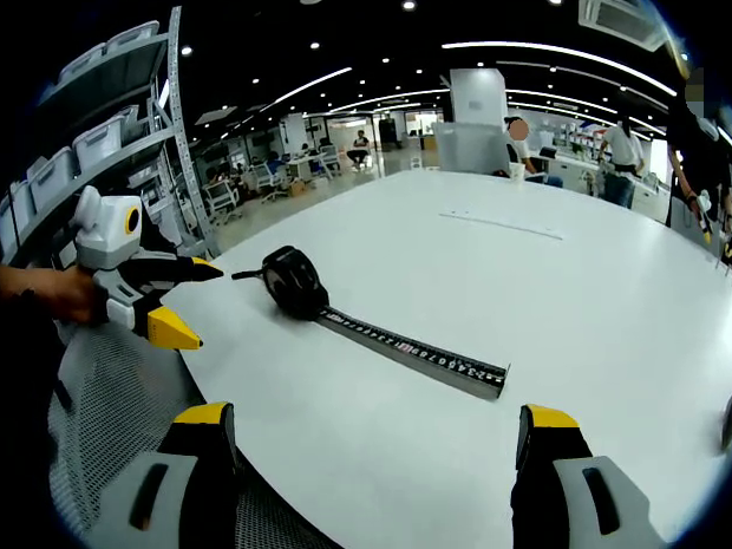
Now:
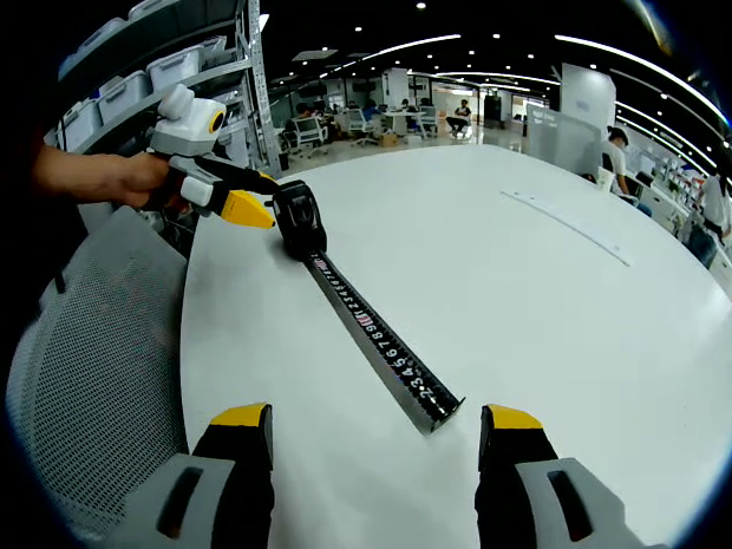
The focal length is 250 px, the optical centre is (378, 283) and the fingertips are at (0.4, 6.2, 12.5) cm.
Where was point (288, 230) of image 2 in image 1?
[290, 295]
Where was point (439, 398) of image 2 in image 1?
[493, 373]
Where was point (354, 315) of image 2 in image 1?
[396, 348]
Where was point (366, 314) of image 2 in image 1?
[404, 343]
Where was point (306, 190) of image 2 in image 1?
[299, 255]
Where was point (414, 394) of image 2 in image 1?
[476, 378]
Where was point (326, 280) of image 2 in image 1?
[349, 329]
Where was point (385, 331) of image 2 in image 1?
[427, 349]
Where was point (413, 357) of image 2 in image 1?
[460, 357]
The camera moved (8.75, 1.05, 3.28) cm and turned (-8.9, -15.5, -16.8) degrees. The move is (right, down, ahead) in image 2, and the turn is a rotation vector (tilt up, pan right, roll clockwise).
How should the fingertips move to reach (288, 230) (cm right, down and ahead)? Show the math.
Match in image 1: (290, 295)
Lens distortion: small
Without the rotation = (290, 295) rotated by (8.9, 15.5, 16.8) degrees = (365, 242)
Shift in x = 365 − 288 = 77 px
Pixels from centre = 365 − 378 = -13 px
Depth = (focal length × move right − pixels from centre × move ahead) ÷ shift = (250 × 8.75 − (-13) × 3.28) ÷ 77 = (2187.5 − (-42.64)) ÷ 77 = 2230.14 ÷ 77 = 29.0 cm
Right of the camera ≈ -11.1 cm
Down from the camera ≈ -6.5 cm
Offset = (right, down, depth) − fingertips = (-11.1, -6.5, 29.0) − (0.4, 6.2, 12.5) = (-11.5, -12.7, 16.5) cm
Between the fingers? no
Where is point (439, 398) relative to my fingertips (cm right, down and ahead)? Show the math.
Match in image 1: (493, 373)
Lens distortion: too large to triangulate
Depth by eye ≈ 14.3 cm
Right of the camera ≈ 3.9 cm
Down from the camera ≈ 7.3 cm
Offset = (right, down, depth) − fingertips = (3.9, 7.3, 14.3) − (0.4, 6.2, 12.5) = (3.5, 1.1, 1.8) cm
Between the fingers? no
